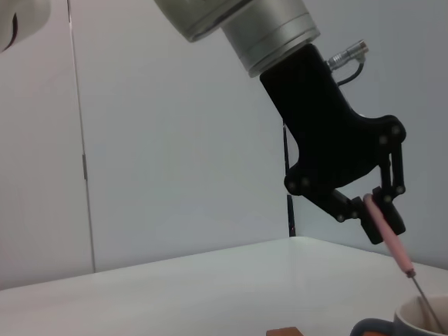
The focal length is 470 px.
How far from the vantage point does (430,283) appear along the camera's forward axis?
1.998 ft

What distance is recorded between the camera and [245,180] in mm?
961

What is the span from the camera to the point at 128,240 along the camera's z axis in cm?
86.4

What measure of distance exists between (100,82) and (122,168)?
0.16m

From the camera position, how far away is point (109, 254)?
85.0 centimetres

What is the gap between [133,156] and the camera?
0.87 meters

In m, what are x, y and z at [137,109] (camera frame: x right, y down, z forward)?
(-0.161, -0.108, 0.875)

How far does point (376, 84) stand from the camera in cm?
77.1

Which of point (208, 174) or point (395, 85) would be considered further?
point (208, 174)

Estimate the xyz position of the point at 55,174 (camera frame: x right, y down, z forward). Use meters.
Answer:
(-0.291, 0.011, 0.819)

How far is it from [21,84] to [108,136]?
6.46 inches

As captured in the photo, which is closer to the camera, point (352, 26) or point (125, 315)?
point (125, 315)

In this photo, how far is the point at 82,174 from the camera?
83.7cm

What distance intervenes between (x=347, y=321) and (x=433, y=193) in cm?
28.0

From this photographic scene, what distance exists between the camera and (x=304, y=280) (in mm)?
664

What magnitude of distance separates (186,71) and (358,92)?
32.7 cm

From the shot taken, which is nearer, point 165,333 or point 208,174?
point 165,333
